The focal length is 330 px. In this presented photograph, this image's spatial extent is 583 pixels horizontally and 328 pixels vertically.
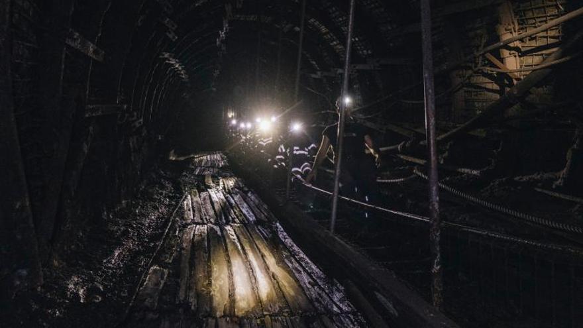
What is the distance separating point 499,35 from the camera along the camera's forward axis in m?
7.50

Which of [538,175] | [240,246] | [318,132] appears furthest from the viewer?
[318,132]

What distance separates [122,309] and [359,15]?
10915 millimetres

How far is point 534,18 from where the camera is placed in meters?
6.83

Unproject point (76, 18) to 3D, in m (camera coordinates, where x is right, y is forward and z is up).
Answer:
(-2.66, 4.02, 1.79)

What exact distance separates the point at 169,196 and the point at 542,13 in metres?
9.63

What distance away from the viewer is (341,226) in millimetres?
6633

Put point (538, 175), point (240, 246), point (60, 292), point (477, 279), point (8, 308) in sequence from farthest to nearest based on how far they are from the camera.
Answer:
point (538, 175), point (240, 246), point (477, 279), point (60, 292), point (8, 308)

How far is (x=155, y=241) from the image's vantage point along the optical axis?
5.29 meters

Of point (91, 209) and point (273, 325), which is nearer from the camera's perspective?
point (273, 325)

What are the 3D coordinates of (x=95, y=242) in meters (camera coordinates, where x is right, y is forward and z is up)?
(-2.74, 4.54, -1.09)

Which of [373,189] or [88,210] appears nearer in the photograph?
[88,210]

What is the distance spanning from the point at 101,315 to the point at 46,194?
130 cm

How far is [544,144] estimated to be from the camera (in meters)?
6.66

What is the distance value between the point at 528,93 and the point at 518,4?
2.09m

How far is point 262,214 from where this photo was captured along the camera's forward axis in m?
7.34

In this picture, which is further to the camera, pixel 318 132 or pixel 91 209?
pixel 318 132

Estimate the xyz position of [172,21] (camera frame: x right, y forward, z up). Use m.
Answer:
(-2.77, 7.57, 3.32)

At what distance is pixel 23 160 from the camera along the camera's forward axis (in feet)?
9.57

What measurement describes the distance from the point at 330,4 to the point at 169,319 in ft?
37.4

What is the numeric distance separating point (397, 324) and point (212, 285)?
201cm

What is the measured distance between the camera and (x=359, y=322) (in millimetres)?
3197

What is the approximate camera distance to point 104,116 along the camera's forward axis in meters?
5.25
